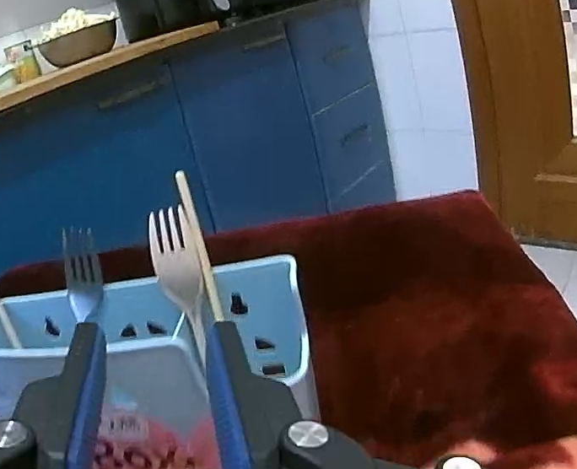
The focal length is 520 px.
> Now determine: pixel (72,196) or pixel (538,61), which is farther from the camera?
Pixel (538,61).
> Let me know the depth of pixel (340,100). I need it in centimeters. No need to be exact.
~137 cm.
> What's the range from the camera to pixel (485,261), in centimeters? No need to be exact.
~40 cm.
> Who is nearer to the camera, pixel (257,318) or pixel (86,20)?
Pixel (257,318).
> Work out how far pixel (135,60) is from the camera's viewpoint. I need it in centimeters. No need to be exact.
~84 cm.
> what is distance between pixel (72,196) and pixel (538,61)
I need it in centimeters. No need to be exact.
~119 cm.
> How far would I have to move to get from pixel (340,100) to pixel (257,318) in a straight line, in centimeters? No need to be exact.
~117 cm.
